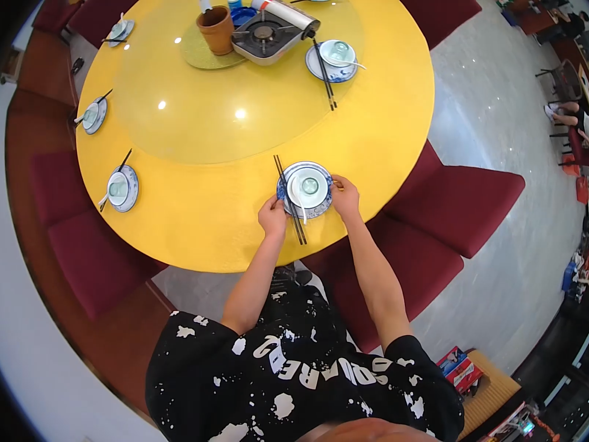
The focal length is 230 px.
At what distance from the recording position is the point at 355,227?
0.527 m

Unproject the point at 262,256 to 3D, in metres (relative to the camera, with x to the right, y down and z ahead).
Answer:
(-0.074, 0.081, 0.509)

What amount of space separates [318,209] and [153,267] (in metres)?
0.995

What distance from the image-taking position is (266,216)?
22.60 inches

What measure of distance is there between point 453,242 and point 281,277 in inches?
22.10

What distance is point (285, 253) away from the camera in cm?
68.5

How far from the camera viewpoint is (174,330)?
27.1 centimetres

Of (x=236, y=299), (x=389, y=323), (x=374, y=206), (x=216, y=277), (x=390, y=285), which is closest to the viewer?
(x=389, y=323)

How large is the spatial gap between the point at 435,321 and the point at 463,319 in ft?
1.446

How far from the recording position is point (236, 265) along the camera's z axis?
670 millimetres

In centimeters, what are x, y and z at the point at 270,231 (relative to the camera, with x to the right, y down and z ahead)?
(-5.9, 2.6, 55.2)

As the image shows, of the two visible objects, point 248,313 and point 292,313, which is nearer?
point 248,313

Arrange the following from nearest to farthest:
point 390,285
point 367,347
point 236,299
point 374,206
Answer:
point 390,285 < point 236,299 < point 367,347 < point 374,206

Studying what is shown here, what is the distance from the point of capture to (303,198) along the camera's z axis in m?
0.623

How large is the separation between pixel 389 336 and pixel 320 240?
15.02 inches

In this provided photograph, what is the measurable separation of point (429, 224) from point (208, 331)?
2.498 feet

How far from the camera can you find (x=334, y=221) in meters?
0.684

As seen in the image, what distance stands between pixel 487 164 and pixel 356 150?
66.46 inches

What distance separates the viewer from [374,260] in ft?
1.507

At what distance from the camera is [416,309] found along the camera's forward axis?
0.534 meters

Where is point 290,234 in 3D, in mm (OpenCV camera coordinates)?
(-13, 39, 677)

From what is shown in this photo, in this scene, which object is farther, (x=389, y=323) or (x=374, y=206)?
(x=374, y=206)
